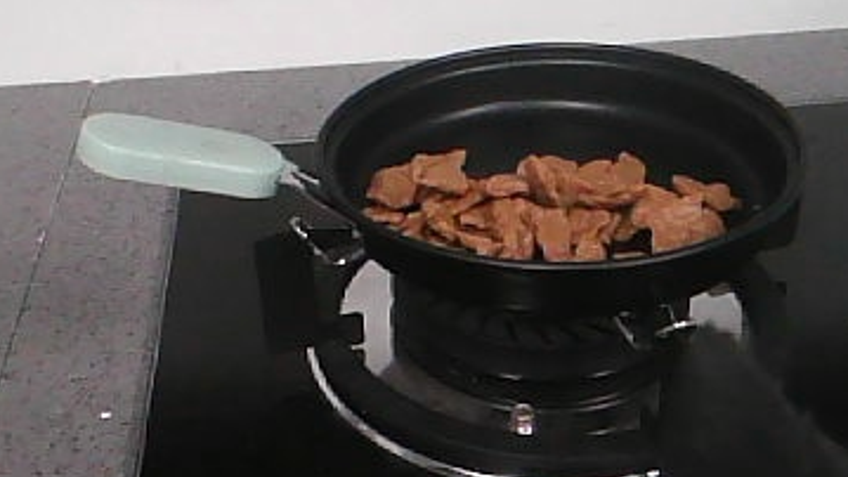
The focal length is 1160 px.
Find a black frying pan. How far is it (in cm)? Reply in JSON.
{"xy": [575, 100], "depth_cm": 47.1}
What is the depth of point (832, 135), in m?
0.58
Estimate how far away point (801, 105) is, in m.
0.61
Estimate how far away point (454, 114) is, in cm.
46.6
